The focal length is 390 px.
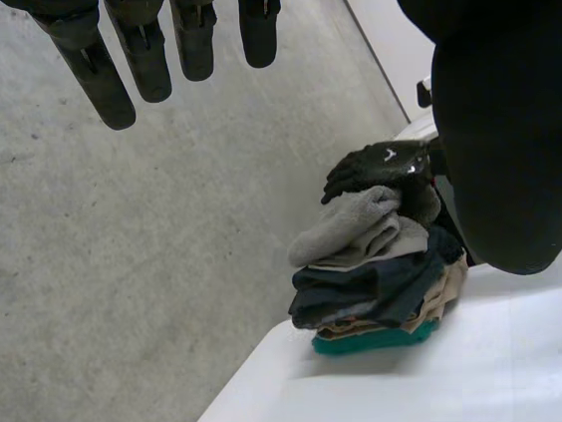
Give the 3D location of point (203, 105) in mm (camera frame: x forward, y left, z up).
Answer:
(1078, 213, 292)

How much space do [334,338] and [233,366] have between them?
0.976 feet

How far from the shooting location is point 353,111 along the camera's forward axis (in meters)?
1.932

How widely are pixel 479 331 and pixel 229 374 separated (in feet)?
1.664

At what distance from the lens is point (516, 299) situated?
54.2 centimetres

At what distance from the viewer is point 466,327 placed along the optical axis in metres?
0.544

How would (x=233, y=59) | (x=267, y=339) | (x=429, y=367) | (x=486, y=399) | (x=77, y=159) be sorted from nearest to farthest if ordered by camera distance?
(x=486, y=399)
(x=429, y=367)
(x=77, y=159)
(x=267, y=339)
(x=233, y=59)

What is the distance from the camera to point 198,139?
1.011 m

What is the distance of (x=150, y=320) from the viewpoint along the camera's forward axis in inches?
28.44

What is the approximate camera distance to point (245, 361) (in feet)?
2.802

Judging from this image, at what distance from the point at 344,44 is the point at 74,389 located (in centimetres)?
214.5

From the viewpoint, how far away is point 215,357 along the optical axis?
0.801 m

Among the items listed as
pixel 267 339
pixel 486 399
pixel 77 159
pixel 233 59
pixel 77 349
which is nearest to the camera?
pixel 486 399

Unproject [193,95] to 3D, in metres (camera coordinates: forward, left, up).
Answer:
(1.059, 0.237, 0.314)

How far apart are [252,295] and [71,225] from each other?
44.6 centimetres

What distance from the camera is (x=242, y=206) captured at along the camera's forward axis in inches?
41.18

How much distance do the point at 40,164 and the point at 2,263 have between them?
191 millimetres

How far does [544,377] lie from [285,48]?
1.484 metres

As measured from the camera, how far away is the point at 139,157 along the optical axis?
844mm

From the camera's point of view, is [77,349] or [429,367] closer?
[429,367]

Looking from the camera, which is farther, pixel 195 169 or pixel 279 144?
pixel 279 144

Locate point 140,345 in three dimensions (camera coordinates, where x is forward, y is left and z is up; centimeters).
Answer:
(68.7, 25.2, -24.1)

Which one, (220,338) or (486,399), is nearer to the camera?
(486,399)
